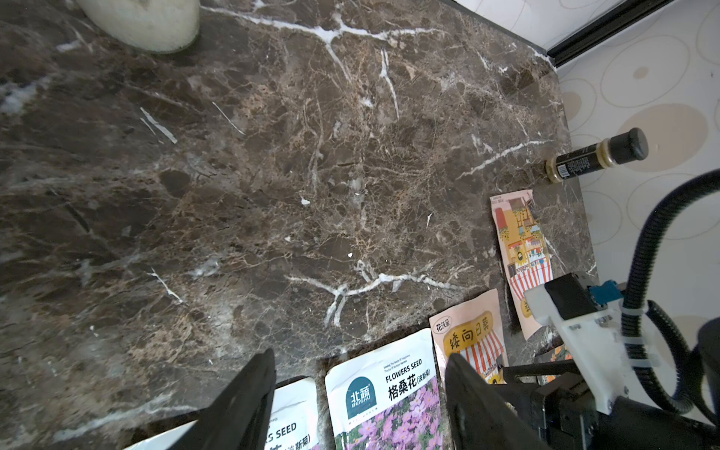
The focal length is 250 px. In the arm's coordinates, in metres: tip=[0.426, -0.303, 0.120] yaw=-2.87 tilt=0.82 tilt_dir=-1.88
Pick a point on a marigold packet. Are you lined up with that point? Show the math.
Marigold packet: at (523, 246)
Spot straight below the gripper: (283, 324)
Offset right in the image ≈ 0.321 m
Offset up in the image ≈ 0.069 m
Image right, in the arm's axes = (cos(yaw), sin(yaw)) = (cos(-2.87), sin(-2.87)) = (-0.963, -0.268)
Image up, in the arm's axes = (-sin(yaw), cos(yaw)) = (0.268, -0.963)
Move = offset right × image right + offset up × image up = 0.321 × (-0.963, -0.268) + 0.069 × (0.268, -0.963) = (-0.291, -0.152) m
New position = tip + move = (0.426, -0.303) + (-0.291, -0.152) = (0.135, -0.455) m
Distance to move = √((-0.291)² + (-0.152)²) = 0.328 m
Lined up (within 0.02 m)? 0.328 ≥ 0.02, so no
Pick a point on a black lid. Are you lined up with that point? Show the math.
Black lid: at (628, 144)
Spot straight below the gripper: (283, 324)
Offset right in the image ≈ 0.406 m
Offset up in the image ≈ 0.188 m
Image right, in the arm's axes = (cos(yaw), sin(yaw)) = (cos(-2.87), sin(-2.87)) = (-0.963, -0.268)
Image up, in the arm's axes = (-sin(yaw), cos(yaw)) = (0.268, -0.963)
Move = offset right × image right + offset up × image up = 0.406 × (-0.963, -0.268) + 0.188 × (0.268, -0.963) = (-0.341, -0.290) m
New position = tip + move = (0.426, -0.303) + (-0.341, -0.290) = (0.085, -0.593) m
Distance to move = √((-0.341)² + (-0.290)²) = 0.448 m
Lined up (within 0.02 m)? 0.448 ≥ 0.02, so no
